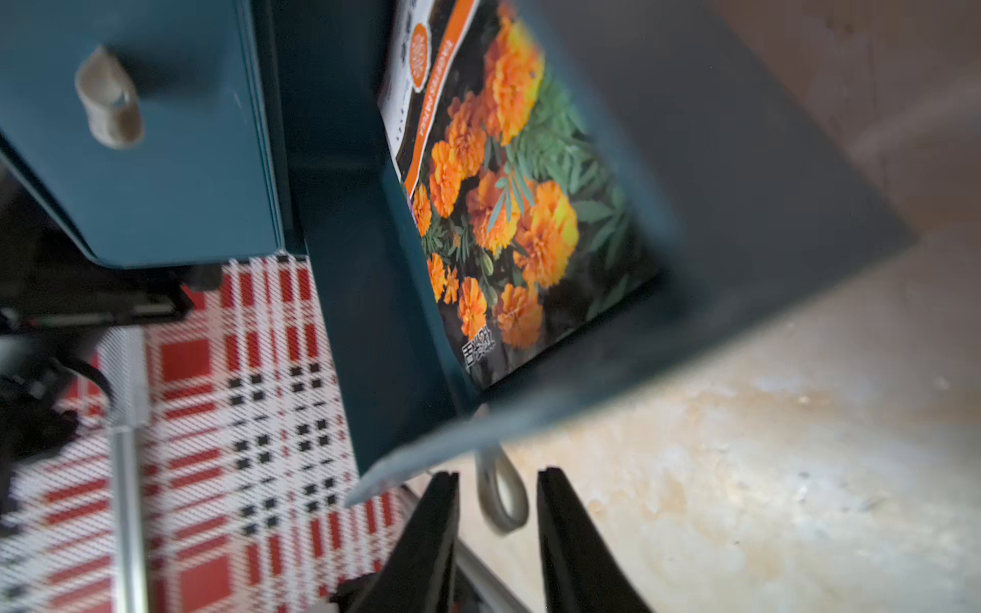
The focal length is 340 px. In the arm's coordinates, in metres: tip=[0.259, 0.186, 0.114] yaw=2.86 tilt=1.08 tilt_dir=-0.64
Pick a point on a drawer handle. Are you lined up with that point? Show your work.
Drawer handle: pixel (103, 84)
Spot straight below the gripper: (712, 410)
Error right in the image ≈ -0.071 m
Error up in the image ≈ 0.106 m
Image right, in the arm's axes = (cos(yaw), sin(yaw)) = (cos(2.86), sin(2.86)) = (-0.961, 0.278)
Image up, in the arm's axes = (-sin(yaw), cos(yaw)) = (-0.278, -0.961)
Move = error right · image right + error up · image up = -0.071 · (-0.961, 0.278) + 0.106 · (-0.278, -0.961) = (0.039, -0.122) m
New position = tip + move = (0.259, 0.186) + (0.039, -0.122) = (0.298, 0.064) m
Length of the move = √(0.039² + (-0.122)²) = 0.128 m
Lined up (within 0.02 m)? 0.128 ≥ 0.02, so no
